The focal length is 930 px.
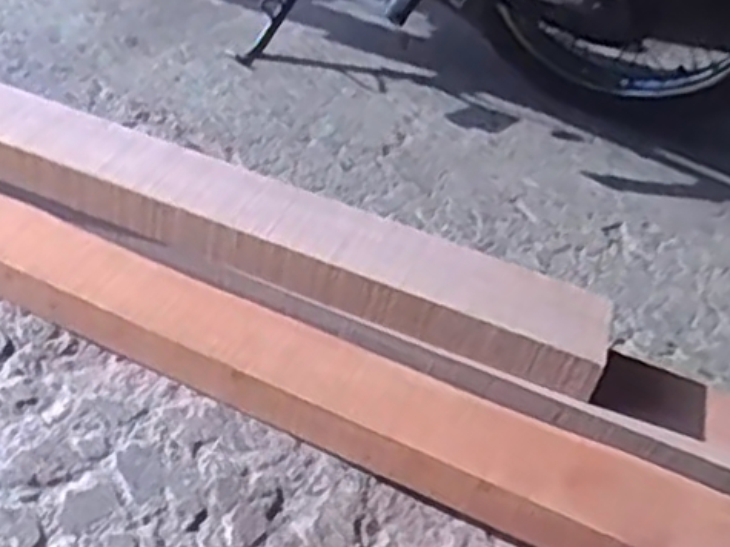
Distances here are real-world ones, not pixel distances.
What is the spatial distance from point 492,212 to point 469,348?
0.40 metres

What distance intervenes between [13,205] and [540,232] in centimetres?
75.4

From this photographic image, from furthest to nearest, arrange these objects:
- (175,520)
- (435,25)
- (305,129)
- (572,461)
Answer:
(435,25) → (305,129) → (572,461) → (175,520)

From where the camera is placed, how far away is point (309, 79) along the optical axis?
65.15 inches

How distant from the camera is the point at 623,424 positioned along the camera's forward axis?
41.23 inches

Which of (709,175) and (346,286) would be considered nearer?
(346,286)

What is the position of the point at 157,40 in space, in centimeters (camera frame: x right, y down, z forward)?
(-36.9, -41.4, 165.3)

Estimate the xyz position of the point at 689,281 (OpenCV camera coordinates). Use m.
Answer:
(0.448, 0.015, 1.409)

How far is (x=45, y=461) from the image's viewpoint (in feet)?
3.01

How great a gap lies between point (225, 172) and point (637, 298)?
1.927 feet

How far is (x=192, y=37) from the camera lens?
5.545ft

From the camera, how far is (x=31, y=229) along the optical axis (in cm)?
111.9

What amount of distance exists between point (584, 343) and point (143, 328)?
47.9 cm

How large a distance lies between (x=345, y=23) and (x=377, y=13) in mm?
105

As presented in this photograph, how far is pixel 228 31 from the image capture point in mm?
1744

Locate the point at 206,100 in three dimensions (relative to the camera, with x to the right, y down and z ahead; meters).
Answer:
(-0.259, -0.281, 1.520)

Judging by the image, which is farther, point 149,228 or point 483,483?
point 149,228

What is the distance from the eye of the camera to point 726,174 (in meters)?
1.65

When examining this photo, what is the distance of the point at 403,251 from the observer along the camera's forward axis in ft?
3.61

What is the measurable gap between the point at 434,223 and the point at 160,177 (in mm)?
445

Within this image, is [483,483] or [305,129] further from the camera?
[305,129]

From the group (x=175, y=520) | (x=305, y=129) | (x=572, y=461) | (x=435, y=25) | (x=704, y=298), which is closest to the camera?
(x=175, y=520)

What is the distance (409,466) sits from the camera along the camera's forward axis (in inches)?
38.65
